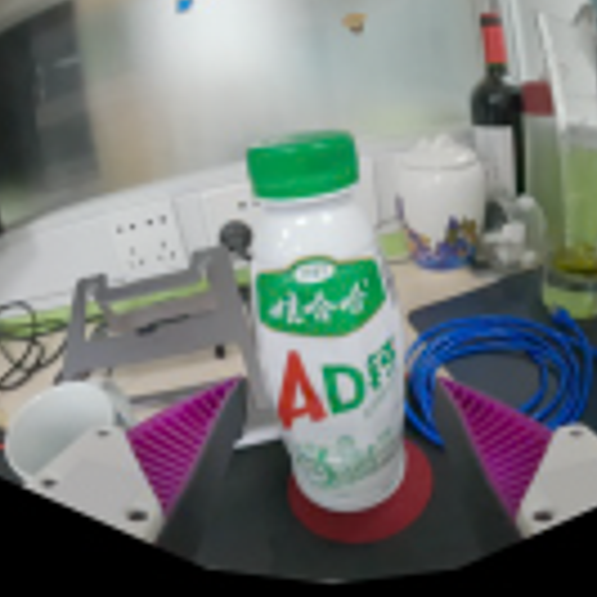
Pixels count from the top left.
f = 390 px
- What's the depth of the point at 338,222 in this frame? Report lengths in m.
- 0.123 m.
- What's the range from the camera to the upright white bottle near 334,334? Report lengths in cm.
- 12.9 cm.
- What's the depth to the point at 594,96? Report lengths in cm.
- 22.4 cm.
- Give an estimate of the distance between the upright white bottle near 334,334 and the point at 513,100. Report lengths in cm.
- 38.4 cm.
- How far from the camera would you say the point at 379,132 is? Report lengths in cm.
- 44.0 cm.
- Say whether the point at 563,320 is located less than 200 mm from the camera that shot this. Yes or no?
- No.
